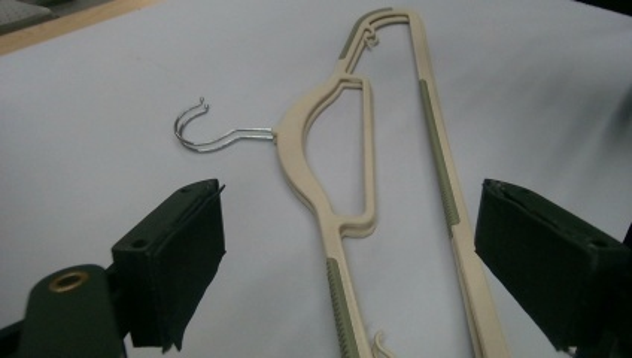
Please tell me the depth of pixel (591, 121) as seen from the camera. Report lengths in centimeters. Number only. 26.5
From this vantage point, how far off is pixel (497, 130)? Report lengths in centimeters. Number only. 25.9
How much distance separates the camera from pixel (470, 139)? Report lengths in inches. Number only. 9.9
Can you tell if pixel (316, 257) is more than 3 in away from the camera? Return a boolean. true
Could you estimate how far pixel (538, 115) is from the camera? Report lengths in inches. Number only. 10.6
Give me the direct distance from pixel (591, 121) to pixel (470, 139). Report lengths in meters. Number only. 0.108
